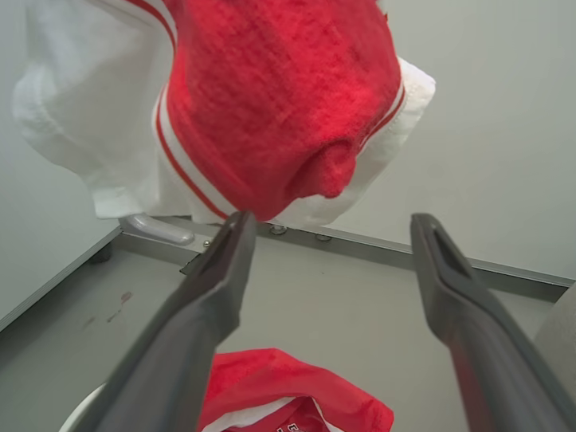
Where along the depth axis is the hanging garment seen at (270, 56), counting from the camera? 11.2 cm.
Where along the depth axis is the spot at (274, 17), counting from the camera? 10.8 cm.
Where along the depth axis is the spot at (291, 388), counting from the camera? 41.2 cm.
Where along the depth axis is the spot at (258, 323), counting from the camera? 71.1 cm.
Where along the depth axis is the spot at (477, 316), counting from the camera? 7.2 cm.
